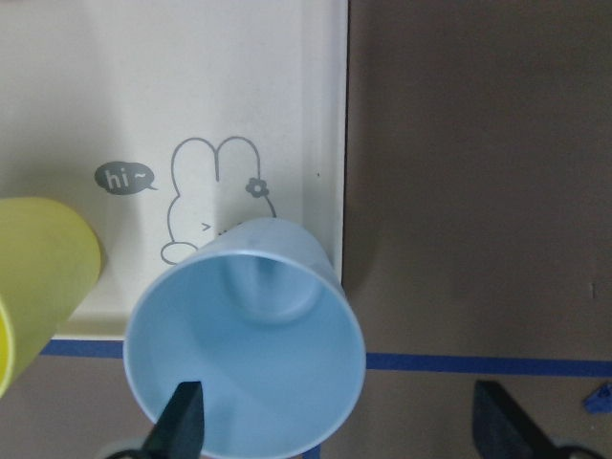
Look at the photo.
distance from camera to the surface at [585, 161]: 8 inches.
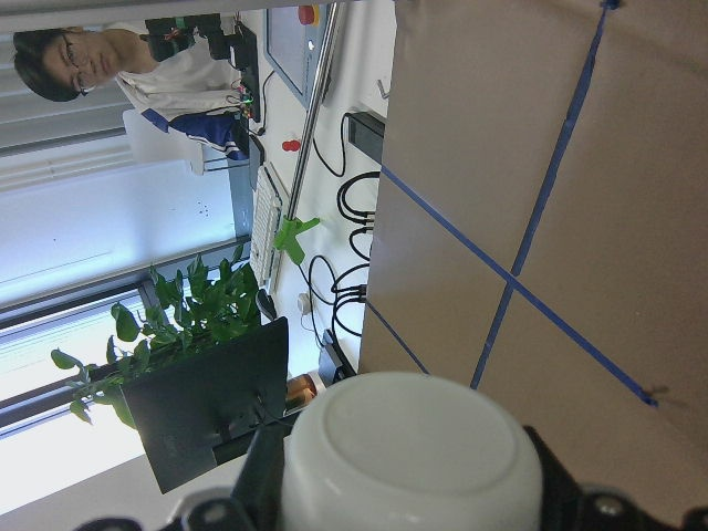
distance from camera to the surface at [339, 415]: 5 inches.
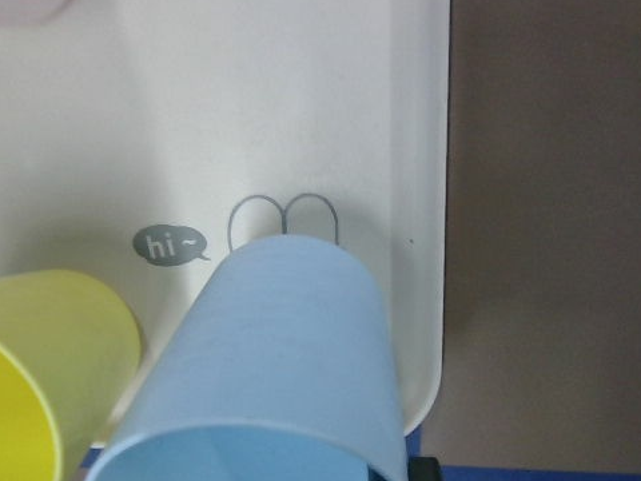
distance from camera to the surface at [616, 234]: 9 inches.
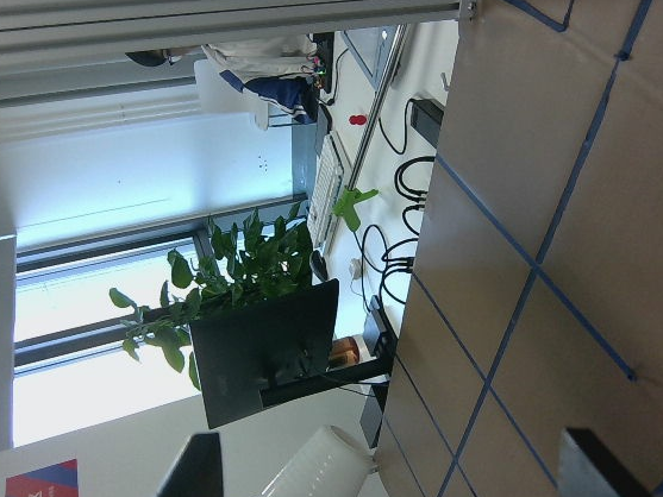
distance from camera to the surface at [542, 450]: 28 inches.
